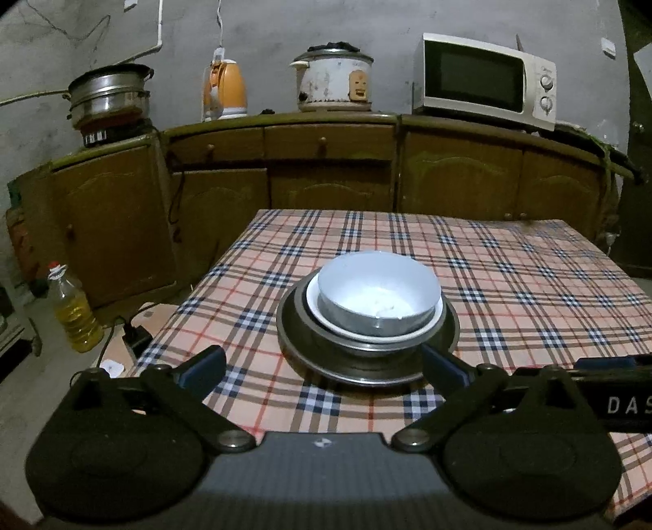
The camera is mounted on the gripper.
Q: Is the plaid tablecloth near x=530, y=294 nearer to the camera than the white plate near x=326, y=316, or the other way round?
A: white plate
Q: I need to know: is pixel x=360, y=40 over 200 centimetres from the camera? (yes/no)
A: No.
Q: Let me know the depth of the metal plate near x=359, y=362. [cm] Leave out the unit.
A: 28.6
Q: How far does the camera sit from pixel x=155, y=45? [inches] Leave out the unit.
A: 41.8
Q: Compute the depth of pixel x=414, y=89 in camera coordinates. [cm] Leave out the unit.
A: 95.2
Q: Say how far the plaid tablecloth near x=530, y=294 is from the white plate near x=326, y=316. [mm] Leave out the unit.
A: 357
